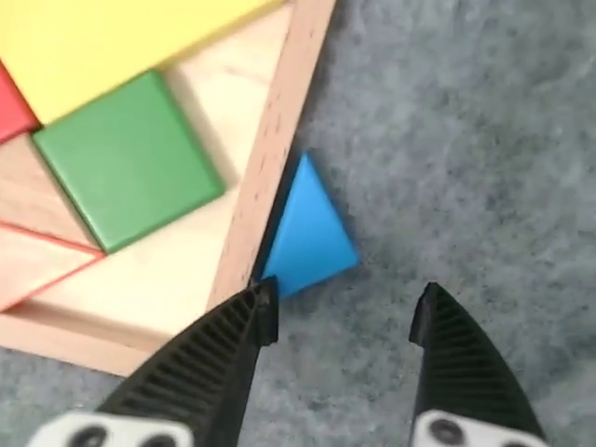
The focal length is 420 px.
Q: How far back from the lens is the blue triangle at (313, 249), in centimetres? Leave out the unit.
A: 11.9
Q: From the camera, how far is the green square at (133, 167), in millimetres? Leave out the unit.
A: 108
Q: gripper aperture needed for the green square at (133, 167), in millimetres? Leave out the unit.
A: 36
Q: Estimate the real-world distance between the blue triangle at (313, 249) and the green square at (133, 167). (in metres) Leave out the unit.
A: 0.052
